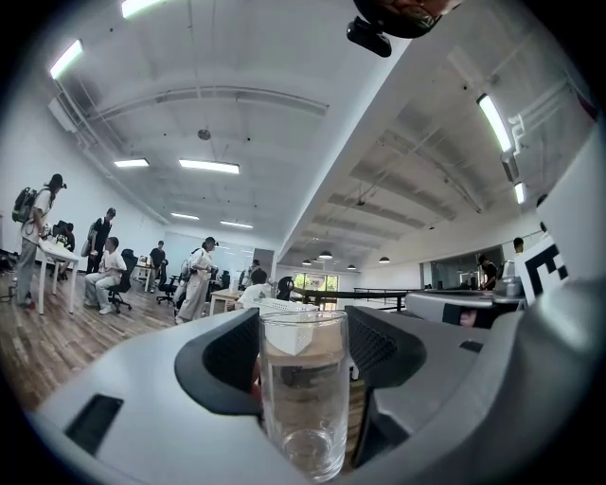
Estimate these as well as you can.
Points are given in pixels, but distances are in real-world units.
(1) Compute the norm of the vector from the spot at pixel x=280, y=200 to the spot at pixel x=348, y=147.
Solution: Approx. 3.96 m
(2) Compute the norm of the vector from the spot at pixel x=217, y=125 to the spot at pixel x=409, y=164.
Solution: Approx. 4.20 m
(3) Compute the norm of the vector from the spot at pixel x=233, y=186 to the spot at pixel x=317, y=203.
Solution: Approx. 3.44 m
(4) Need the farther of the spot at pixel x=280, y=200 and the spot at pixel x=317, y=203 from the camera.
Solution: The spot at pixel x=280, y=200
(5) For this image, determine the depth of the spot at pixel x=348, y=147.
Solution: Approx. 1.02 m
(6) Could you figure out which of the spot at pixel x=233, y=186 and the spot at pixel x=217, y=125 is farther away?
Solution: The spot at pixel x=233, y=186
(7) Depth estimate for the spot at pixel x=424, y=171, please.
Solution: Approx. 2.68 m
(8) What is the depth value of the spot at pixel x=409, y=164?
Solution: Approx. 2.61 m
